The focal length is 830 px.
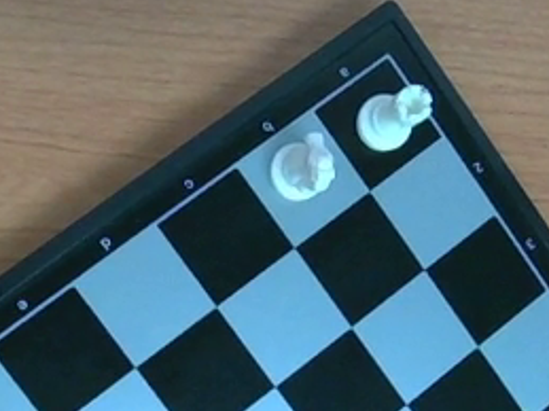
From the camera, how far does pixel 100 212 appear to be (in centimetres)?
25.4

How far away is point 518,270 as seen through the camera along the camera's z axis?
0.935ft

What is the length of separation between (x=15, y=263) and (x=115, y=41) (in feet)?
0.26

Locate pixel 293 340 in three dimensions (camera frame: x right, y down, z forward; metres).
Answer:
(0.006, 0.043, 0.262)

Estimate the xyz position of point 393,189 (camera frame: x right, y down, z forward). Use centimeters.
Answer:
(3.8, -0.4, 27.8)

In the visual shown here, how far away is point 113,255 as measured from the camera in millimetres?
252

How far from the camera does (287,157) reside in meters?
0.26

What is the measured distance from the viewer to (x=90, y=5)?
28.0 centimetres

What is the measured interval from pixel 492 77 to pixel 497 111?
0.01m

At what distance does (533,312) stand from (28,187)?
0.17 m

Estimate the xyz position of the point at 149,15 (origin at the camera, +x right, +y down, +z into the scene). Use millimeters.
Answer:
(-42, -62, 284)

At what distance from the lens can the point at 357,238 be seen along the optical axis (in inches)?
10.72

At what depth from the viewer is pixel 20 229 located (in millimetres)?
263

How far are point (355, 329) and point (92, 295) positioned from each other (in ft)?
0.28

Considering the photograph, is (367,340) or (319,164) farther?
(367,340)

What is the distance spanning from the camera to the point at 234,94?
28.7 cm

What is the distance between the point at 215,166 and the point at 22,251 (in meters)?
0.07

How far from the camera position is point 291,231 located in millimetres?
267

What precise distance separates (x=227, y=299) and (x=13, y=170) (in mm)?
81
